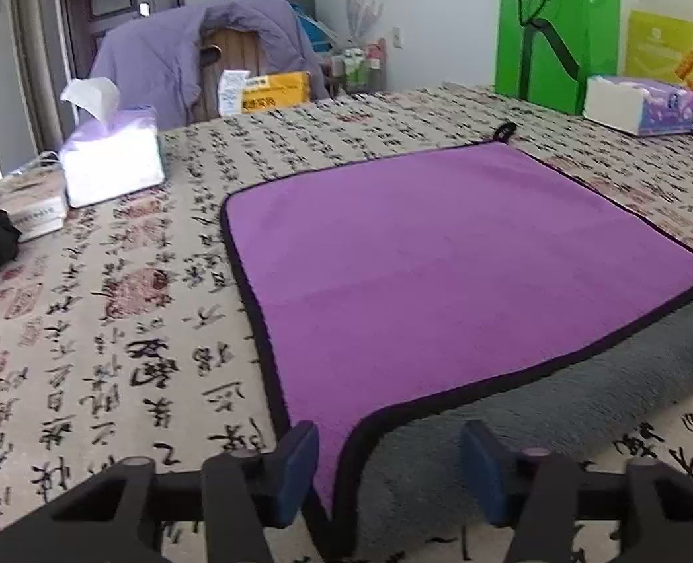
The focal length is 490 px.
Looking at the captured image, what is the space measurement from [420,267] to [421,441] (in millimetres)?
150

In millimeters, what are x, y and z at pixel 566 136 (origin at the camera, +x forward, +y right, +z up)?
(527, 256, 176)

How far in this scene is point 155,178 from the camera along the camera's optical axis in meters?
0.460

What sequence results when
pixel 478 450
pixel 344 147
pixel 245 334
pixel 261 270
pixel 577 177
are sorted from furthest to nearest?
pixel 344 147 > pixel 577 177 > pixel 261 270 > pixel 245 334 > pixel 478 450

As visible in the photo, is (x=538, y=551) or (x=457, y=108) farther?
(x=457, y=108)

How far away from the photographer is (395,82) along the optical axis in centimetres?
204.7

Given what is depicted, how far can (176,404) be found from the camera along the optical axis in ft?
0.704

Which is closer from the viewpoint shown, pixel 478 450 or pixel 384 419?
pixel 478 450

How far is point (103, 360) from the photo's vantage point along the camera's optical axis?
245mm

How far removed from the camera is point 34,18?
3.013 metres

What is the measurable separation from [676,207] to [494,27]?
119.2cm

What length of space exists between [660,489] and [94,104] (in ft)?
1.656

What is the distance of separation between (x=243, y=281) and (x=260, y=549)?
0.239 meters

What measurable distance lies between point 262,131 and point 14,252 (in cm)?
34.1

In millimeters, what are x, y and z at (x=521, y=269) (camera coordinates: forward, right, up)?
(283, 104, 8)

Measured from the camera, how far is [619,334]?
0.643 feet

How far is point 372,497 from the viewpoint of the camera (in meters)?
0.143

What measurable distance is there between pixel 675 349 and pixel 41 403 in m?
0.314

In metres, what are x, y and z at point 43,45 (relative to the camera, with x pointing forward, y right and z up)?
(3.200, -2.553, 1.980)

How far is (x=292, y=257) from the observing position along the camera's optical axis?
0.310 meters

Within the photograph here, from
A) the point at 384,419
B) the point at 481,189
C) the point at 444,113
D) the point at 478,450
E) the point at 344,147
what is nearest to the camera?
the point at 478,450

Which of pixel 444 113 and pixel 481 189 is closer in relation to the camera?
pixel 481 189

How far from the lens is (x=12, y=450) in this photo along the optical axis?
191mm
